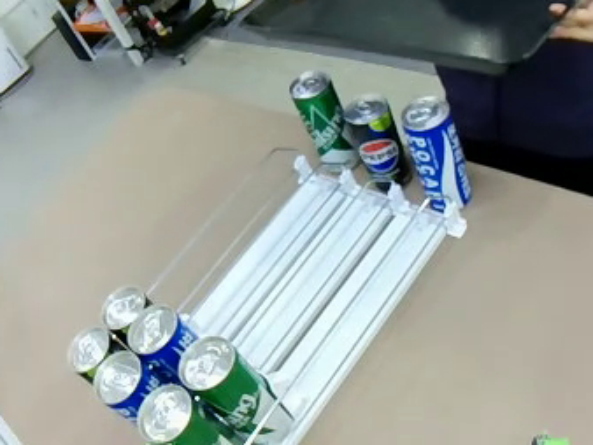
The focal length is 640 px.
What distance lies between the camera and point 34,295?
103.0 centimetres

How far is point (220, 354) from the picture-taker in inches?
20.88

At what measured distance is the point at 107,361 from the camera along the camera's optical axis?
1.818ft

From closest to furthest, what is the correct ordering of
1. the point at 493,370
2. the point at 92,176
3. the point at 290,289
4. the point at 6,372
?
the point at 493,370 → the point at 290,289 → the point at 6,372 → the point at 92,176

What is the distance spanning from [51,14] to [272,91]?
7.386ft

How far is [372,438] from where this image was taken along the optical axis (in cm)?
59.3

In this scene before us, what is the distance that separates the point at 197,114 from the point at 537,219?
2.265 ft

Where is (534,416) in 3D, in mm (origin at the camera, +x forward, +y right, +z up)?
(522, 209, -171)

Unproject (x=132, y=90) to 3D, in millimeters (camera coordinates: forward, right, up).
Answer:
(2825, -753, 605)

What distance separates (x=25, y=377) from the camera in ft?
2.94

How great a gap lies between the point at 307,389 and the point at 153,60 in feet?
8.39

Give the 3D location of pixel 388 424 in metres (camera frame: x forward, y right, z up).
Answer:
(0.594, 0.087, -0.196)

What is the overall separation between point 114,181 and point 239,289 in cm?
45.1

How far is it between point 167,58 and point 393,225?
2.42 m

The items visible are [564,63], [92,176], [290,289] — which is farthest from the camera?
[92,176]

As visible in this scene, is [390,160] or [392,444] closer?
[392,444]

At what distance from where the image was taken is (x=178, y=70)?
289.2 centimetres

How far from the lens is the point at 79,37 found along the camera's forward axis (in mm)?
3290

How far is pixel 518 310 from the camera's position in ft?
1.96

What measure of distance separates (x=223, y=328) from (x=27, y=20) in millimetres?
3707

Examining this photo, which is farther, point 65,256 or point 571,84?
point 65,256

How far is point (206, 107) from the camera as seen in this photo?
1150mm

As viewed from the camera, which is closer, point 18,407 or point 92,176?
point 18,407
